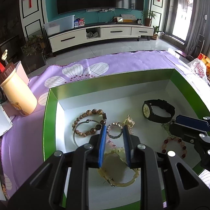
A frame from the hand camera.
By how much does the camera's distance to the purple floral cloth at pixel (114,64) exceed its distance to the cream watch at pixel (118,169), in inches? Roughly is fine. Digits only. 7
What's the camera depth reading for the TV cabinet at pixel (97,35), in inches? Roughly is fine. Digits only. 55
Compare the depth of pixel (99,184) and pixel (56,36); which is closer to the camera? pixel (99,184)
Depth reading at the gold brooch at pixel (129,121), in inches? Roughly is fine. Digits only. 7
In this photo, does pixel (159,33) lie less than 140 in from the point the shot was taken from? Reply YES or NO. YES
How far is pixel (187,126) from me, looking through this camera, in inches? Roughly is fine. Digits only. 3
